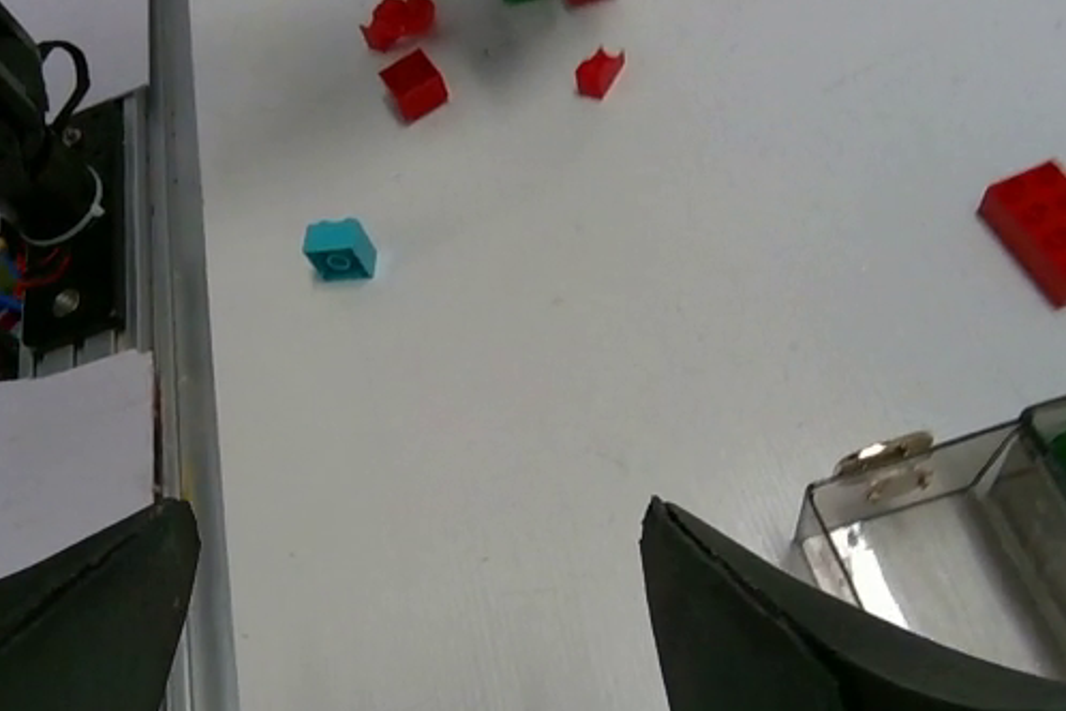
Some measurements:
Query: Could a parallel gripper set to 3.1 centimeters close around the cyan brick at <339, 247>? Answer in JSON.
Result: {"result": false}
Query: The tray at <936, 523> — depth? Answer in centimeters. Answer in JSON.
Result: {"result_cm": 35.4}
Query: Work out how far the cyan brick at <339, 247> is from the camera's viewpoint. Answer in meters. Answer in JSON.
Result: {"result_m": 0.468}
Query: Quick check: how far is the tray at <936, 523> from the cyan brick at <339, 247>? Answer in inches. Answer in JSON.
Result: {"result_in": 12.8}
